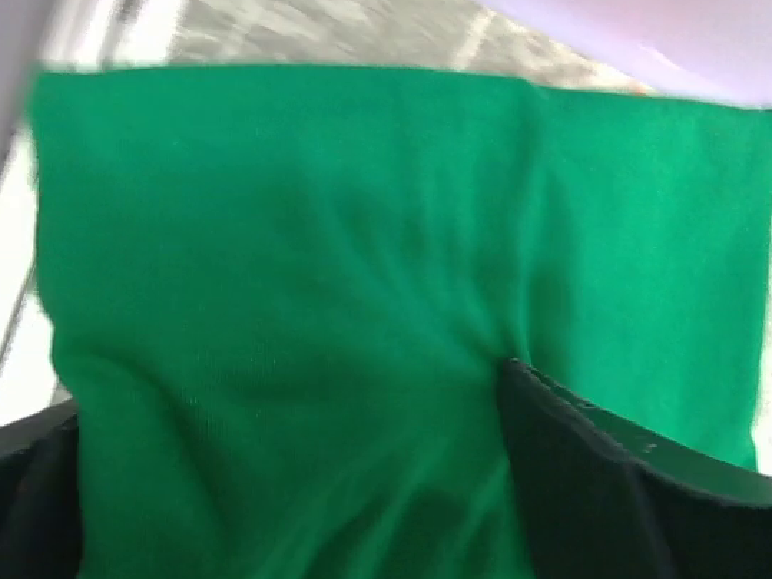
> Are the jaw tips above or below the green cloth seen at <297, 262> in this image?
below
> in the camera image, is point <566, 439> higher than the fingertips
no
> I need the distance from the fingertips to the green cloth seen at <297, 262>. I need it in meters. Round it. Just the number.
0.03
